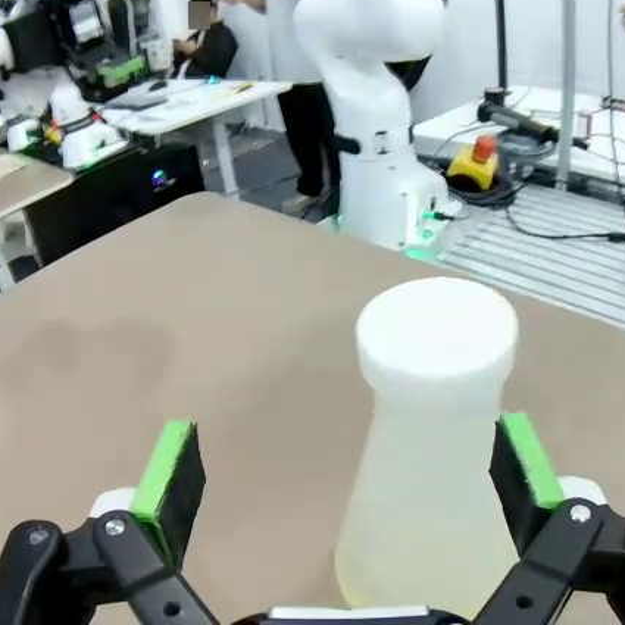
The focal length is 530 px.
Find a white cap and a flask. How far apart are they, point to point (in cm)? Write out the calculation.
White cap: pixel (437, 337), depth ≈ 16.0 cm
Flask: pixel (425, 540), depth ≈ 17.6 cm
Difference in the image plane ≈ 7.6 cm
Depth difference = 17.6 - 16.0 = 1.6 cm
Total distance = sqrt(difference in the image plane^2 + depth difference^2) = sqrt(7.6^2 + 1.6^2) = 7.8 cm
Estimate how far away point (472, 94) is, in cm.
271.1
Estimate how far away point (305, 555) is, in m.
0.27
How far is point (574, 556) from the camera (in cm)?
8.0
